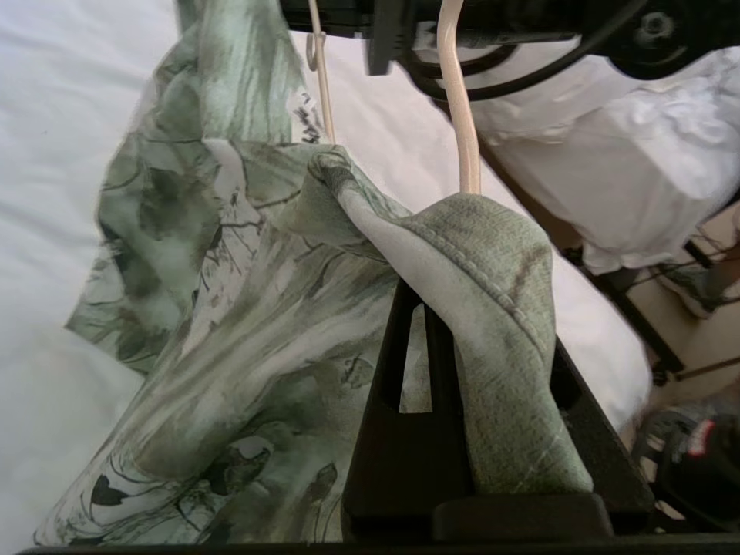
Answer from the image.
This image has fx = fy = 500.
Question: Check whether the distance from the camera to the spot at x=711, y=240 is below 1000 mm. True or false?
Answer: false

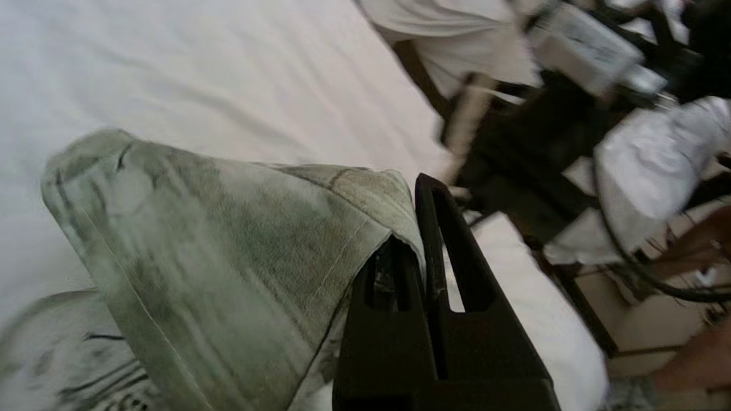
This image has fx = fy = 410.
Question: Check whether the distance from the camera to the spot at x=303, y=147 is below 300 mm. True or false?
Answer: false

